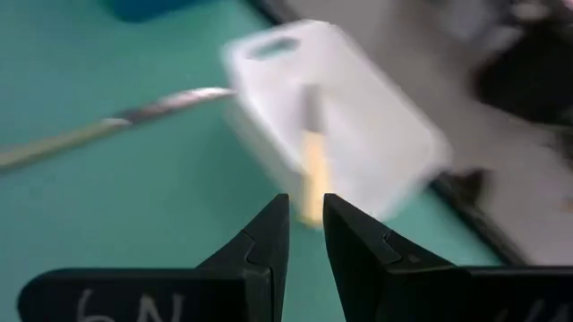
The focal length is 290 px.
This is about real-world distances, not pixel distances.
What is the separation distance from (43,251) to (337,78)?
0.317 meters

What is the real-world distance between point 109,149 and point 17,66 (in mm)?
124

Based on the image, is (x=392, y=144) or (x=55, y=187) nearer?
(x=55, y=187)

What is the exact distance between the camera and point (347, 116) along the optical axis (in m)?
0.355

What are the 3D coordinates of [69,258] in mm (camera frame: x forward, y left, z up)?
(217, 160, -72)

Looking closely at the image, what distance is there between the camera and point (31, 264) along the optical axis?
208 millimetres

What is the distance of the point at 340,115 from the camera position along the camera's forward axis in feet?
1.182

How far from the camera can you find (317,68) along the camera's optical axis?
352mm

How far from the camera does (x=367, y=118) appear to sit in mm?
335

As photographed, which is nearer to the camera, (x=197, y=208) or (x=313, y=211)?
(x=313, y=211)

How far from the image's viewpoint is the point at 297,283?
0.257m

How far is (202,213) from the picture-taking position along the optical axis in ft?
0.859

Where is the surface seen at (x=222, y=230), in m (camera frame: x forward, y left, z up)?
(0.260, 0.054, -0.061)

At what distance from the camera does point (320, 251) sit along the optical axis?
276 mm

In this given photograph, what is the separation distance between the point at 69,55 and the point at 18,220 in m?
0.172

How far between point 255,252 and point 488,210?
363 millimetres

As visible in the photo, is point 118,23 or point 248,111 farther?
point 118,23

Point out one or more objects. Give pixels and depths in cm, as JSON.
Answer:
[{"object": "white tray", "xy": [340, 126], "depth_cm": 35.6}]
